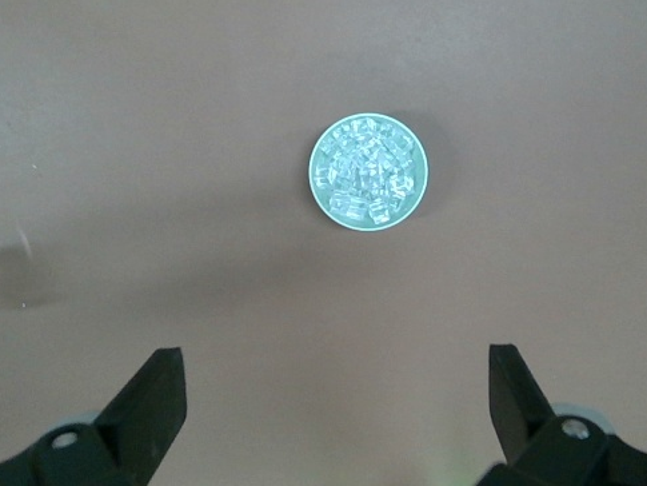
measured fingertip distance to the green bowl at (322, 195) (centimetres) = 43.7
